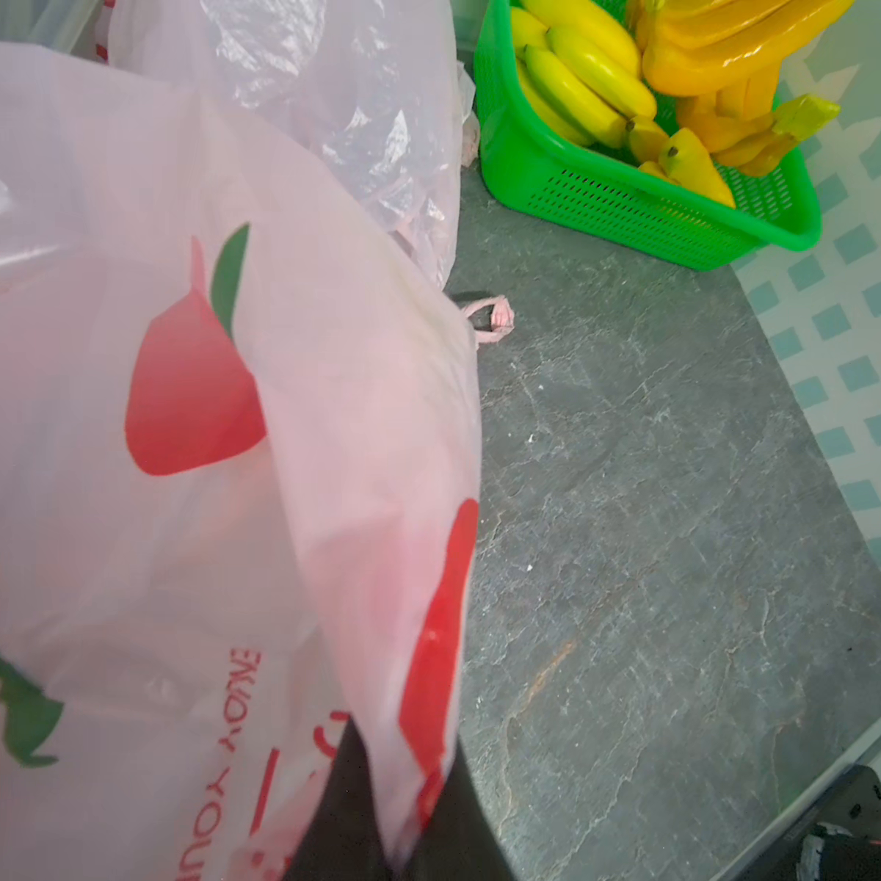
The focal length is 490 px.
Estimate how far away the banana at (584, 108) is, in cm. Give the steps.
Real span ~ 12.3 cm
Edge pixels: (525, 54), (623, 144)
Span in pixels = sqrt((623 - 525)**2 + (144 - 54)**2) = 133 px
Distance = focal length * real span / span in pixels = 490 * 12.3 / 133 = 45.3 cm
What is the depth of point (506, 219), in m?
0.47
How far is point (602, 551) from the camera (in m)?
0.39
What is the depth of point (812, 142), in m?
0.56
